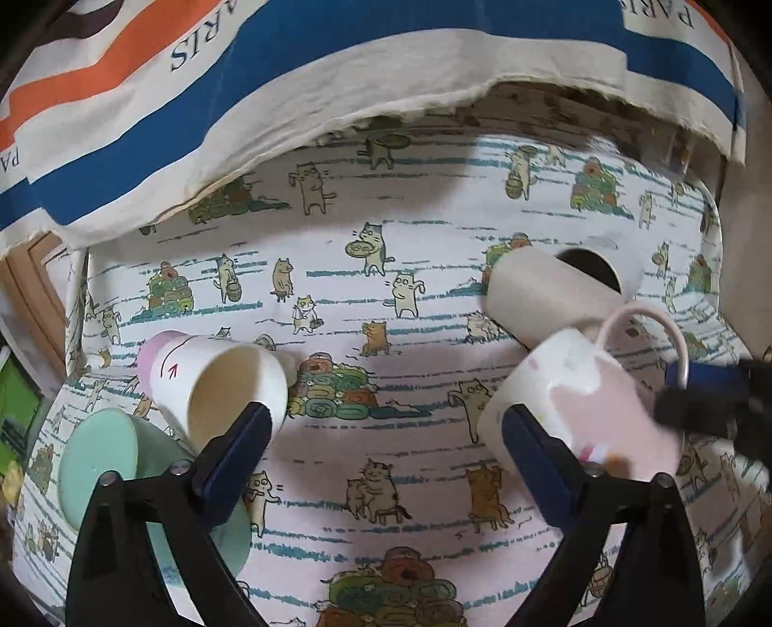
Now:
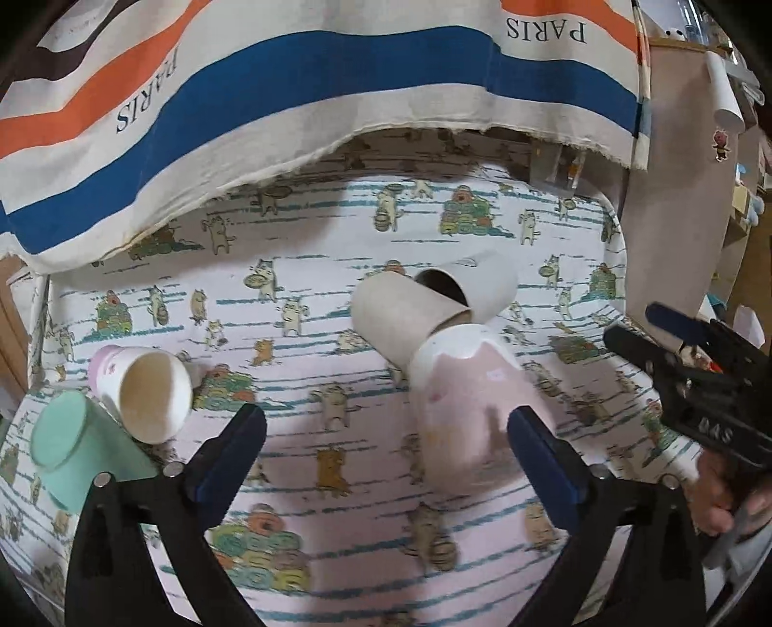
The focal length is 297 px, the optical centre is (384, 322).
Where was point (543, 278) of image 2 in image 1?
[655, 266]
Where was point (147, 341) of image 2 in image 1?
[215, 321]
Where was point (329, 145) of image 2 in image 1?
[483, 84]
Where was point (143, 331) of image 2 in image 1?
[208, 308]
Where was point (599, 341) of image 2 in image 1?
[705, 340]
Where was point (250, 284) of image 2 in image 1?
[352, 252]
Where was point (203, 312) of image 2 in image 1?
[289, 286]
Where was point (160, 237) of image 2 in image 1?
[232, 194]
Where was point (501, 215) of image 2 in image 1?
[625, 194]
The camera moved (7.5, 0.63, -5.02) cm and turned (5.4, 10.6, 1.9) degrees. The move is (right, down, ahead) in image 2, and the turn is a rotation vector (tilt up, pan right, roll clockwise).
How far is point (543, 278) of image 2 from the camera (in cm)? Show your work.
In image 1: (655, 266)
Lens distortion: too large to triangulate
Depth ≈ 39.0 cm
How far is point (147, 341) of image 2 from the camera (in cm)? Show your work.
In image 1: (215, 321)
Lens distortion: too large to triangulate
Depth ≈ 29.7 cm
